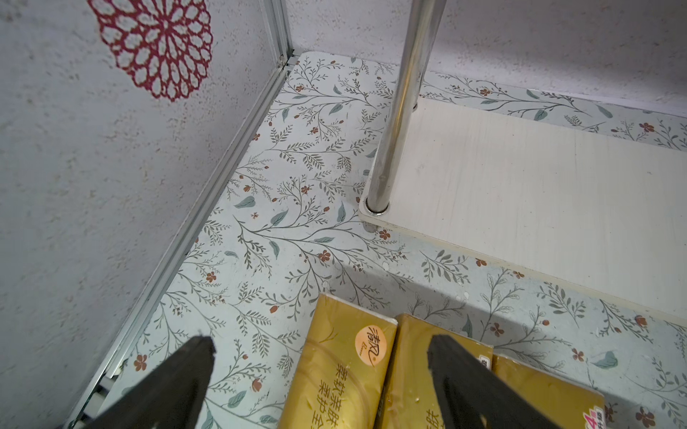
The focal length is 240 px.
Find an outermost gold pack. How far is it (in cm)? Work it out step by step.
Position in the image: (335, 392)
Endpoints: (299, 360), (382, 386)
Apparent size = sqrt((382 - 299)^2 + (386 - 360)^2) = 87 px
Physical size ≈ 7.8 cm
Depth = focal length * physical size / apparent size = 240 * 7.8 / 87 = 21.5 cm
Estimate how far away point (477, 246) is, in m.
0.26
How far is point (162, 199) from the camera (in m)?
0.37
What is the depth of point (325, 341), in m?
0.23
